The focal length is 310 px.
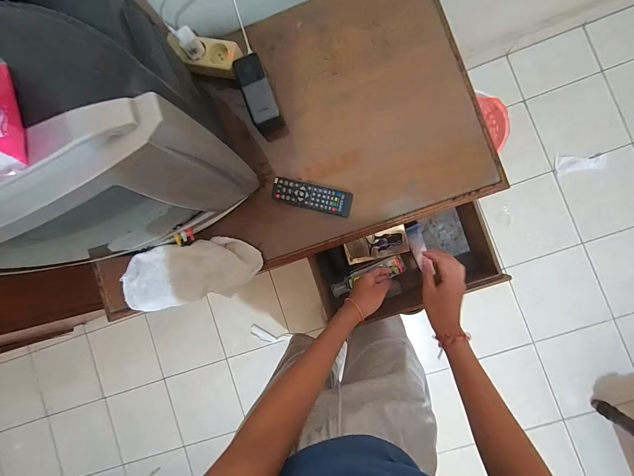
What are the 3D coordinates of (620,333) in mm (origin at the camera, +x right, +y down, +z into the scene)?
(1145, 361, 1168)

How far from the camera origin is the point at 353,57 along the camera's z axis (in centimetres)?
59.8

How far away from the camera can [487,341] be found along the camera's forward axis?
1243 mm

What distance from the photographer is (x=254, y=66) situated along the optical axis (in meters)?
0.589

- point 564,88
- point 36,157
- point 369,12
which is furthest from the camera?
point 564,88

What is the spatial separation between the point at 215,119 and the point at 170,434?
163.1 cm

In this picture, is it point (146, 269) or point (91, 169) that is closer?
point (91, 169)

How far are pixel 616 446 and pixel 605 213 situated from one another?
85.6cm

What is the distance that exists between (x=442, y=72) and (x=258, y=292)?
1.039 m

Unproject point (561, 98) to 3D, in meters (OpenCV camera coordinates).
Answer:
(1.045, -0.594, 1.321)

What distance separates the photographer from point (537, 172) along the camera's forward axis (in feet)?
4.104

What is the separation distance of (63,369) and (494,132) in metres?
2.185

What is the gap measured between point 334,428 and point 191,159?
381 millimetres

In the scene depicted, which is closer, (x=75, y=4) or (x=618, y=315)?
(x=75, y=4)

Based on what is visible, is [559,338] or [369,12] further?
[559,338]

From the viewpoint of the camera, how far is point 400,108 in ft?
2.034

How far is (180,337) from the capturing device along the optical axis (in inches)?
60.09

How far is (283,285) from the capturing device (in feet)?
4.367

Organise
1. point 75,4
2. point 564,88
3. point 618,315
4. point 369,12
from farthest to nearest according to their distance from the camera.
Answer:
1. point 564,88
2. point 618,315
3. point 369,12
4. point 75,4

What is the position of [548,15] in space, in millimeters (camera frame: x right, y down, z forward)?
(889, -853, 1188)

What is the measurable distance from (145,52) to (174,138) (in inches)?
5.46

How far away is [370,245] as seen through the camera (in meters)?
0.683

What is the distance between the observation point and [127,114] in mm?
271
